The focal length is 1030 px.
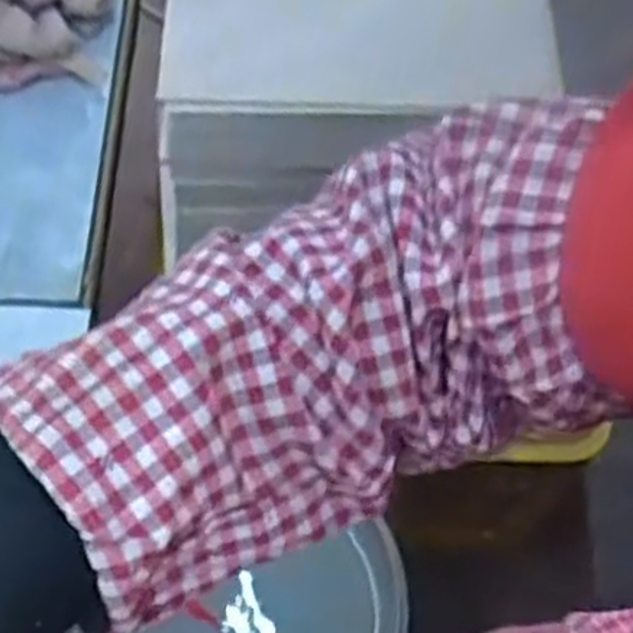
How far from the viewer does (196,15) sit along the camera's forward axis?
49.8 cm

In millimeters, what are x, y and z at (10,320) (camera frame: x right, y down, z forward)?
(-147, 2, 489)

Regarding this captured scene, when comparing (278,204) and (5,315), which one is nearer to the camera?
(5,315)

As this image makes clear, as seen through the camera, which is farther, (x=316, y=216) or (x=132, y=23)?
(x=132, y=23)

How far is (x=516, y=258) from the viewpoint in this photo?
276 millimetres

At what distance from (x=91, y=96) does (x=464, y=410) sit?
328 millimetres

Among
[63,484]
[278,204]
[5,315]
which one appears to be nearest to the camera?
[63,484]

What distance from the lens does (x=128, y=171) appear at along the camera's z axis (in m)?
1.16

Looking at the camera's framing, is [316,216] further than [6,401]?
Yes

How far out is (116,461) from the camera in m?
0.27

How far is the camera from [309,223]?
31.3cm

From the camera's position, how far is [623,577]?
45.31 inches

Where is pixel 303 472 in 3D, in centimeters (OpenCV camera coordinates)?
(-0.4, 4.6, 30.1)

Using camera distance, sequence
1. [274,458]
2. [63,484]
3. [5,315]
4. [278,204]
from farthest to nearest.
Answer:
[278,204] → [5,315] → [274,458] → [63,484]

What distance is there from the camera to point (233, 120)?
49.8 cm

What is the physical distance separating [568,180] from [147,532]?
0.14 metres

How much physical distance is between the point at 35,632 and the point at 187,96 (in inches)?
11.51

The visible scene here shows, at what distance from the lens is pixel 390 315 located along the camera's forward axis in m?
0.30

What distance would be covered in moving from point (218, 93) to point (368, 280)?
22.7 centimetres

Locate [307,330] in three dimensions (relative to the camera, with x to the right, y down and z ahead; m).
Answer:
(-0.003, 0.004, 0.296)

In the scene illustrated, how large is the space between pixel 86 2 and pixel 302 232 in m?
0.31

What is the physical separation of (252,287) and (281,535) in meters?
0.07

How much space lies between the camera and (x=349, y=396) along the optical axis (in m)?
0.29
